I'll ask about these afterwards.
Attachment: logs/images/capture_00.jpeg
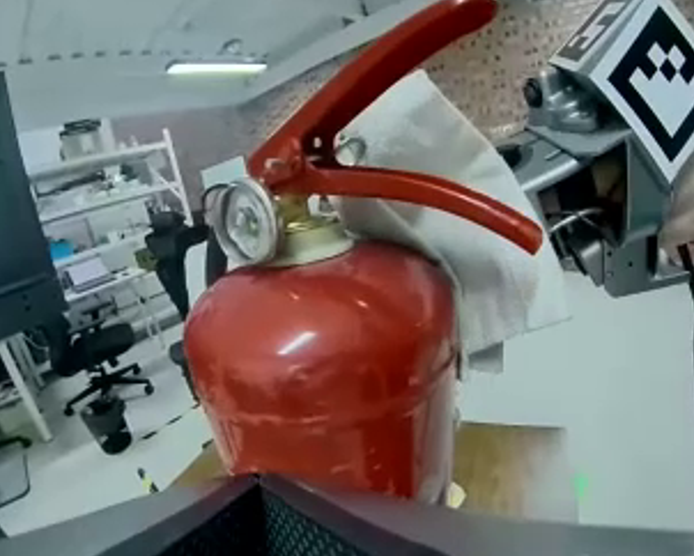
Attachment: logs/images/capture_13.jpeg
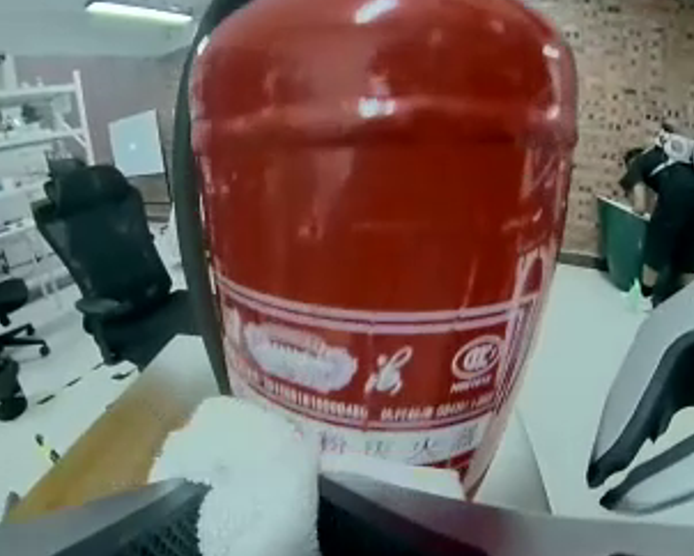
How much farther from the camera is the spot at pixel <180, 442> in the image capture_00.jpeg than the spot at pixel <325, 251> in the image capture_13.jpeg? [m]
1.50 m

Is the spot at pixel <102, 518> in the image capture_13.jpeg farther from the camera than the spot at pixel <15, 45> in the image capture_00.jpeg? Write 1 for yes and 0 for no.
0

